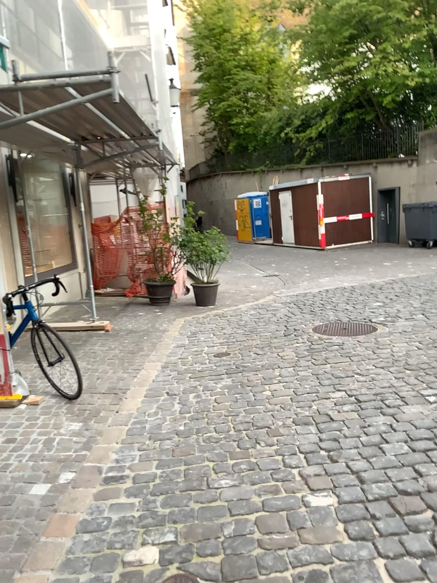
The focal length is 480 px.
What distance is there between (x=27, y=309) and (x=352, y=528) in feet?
9.34

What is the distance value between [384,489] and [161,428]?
1.50m

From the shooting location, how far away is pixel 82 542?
86.9 inches

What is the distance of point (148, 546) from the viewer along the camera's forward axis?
215cm

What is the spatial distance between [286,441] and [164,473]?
2.56ft

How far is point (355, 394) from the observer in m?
3.63

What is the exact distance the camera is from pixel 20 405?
3723mm

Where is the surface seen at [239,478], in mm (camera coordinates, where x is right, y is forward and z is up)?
(107, 2631, -1026)

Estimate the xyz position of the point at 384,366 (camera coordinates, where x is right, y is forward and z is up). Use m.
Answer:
(1.43, 4.17, -0.66)

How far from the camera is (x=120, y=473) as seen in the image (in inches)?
109

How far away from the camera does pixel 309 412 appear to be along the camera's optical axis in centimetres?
338

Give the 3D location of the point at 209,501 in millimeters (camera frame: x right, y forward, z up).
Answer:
(-51, 2451, -1071)

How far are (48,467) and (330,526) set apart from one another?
165 centimetres

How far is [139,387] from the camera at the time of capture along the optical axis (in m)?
4.09

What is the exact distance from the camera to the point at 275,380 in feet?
13.3

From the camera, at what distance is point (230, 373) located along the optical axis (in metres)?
4.31
